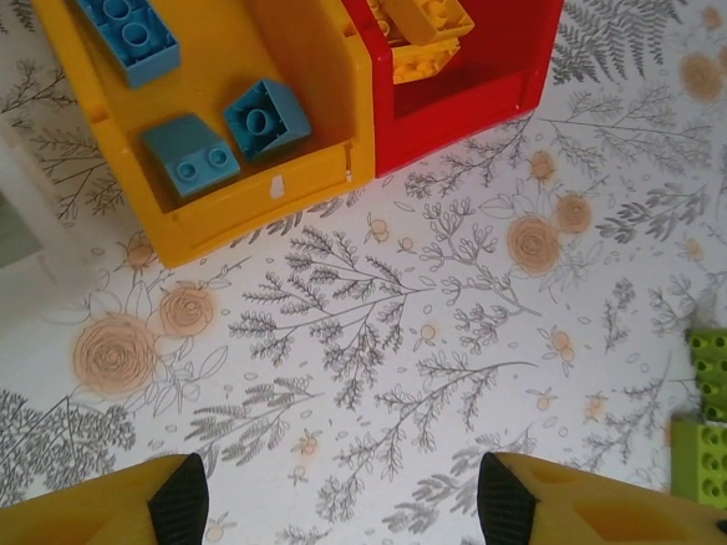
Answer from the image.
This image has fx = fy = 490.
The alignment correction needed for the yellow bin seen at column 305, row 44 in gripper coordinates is 16 millimeters left and 82 millimeters up.
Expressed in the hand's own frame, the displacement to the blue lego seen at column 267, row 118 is 37 millimeters left, 46 millimeters up and 200 millimeters forward.
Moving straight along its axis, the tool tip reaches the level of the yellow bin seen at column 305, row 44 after 205 millimeters.
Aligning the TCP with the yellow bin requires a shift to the left.
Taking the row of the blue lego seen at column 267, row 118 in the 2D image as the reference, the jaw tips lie below it.
